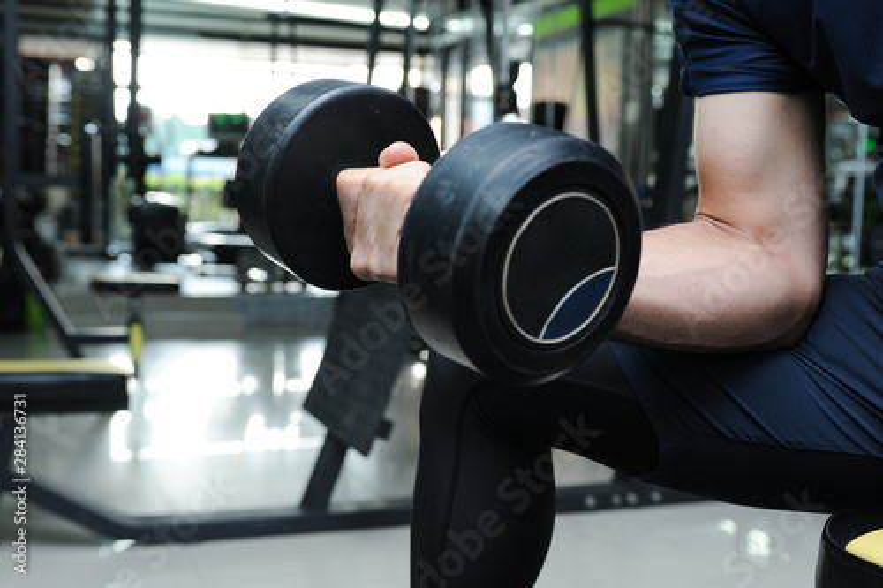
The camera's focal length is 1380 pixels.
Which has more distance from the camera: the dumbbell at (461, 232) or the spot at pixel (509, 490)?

The spot at pixel (509, 490), I'd say.

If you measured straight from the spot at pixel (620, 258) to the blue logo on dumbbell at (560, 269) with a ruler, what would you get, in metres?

0.042 metres or so.

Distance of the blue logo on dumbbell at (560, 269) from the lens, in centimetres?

It's about 95.3 centimetres away.

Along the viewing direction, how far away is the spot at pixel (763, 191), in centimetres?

Depth: 118.9 centimetres.

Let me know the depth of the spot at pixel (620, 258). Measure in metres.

About 0.953 metres from the camera.

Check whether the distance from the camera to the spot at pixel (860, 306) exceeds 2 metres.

No

